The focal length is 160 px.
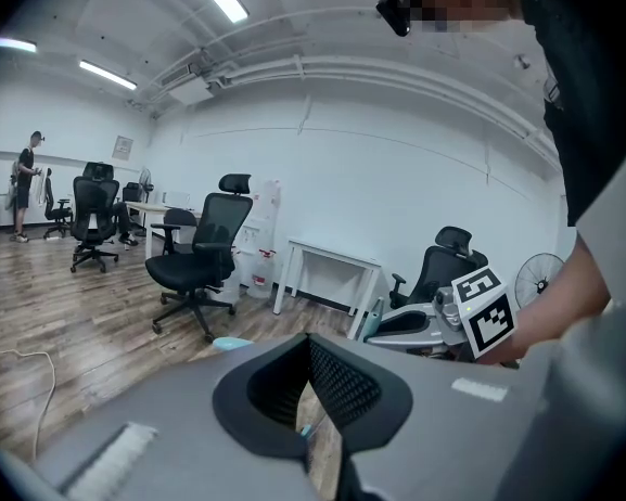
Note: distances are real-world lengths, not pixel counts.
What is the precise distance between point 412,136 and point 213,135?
2970 millimetres

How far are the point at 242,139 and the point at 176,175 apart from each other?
1.613m

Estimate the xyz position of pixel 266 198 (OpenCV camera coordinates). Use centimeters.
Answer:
(-54.5, -61.4, 184.8)

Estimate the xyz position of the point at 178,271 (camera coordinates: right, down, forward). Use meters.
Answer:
(-0.832, 0.124, 0.828)

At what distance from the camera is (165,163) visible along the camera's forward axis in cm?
248.6

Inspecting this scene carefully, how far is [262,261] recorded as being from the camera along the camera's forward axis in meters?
1.734

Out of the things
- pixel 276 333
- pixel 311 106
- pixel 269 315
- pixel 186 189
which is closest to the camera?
pixel 276 333

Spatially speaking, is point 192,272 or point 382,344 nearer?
point 382,344

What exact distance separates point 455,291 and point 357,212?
1.740m

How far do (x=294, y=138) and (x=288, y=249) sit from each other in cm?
153.6

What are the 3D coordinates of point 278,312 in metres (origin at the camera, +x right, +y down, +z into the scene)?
(-0.335, 0.608, 1.502)

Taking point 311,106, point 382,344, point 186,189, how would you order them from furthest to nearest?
point 186,189, point 311,106, point 382,344

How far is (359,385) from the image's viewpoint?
0.200 ft

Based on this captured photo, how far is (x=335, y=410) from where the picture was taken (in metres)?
0.064

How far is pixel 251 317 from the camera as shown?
52.96 inches

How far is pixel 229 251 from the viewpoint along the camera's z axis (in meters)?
1.108

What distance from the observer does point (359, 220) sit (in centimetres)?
182.5

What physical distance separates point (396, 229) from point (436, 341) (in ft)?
5.929

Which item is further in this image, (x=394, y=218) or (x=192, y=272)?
(x=394, y=218)

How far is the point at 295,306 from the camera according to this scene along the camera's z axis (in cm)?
175.5

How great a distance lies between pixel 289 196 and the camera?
6.491 ft

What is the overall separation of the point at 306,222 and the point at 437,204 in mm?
1559

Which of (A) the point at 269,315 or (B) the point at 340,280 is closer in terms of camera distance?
(A) the point at 269,315
